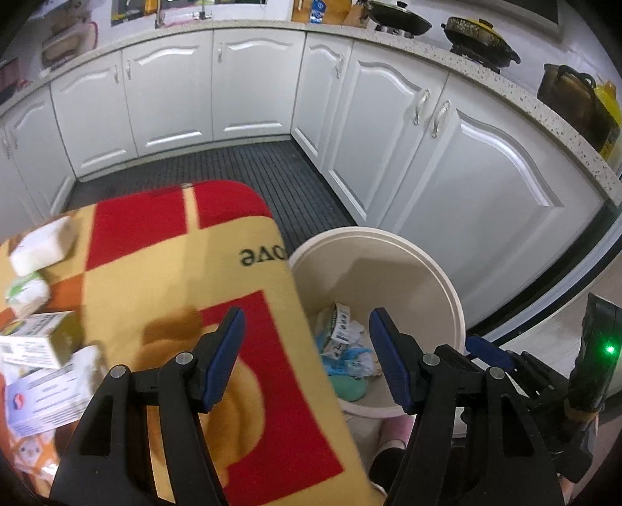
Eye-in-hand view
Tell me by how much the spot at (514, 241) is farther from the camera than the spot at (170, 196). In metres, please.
0.127 m

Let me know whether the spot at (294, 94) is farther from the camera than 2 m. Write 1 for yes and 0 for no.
0

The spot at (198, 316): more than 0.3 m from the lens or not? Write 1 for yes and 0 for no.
0

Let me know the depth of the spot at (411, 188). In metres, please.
0.629 m

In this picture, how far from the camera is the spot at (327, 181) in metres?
1.059 m

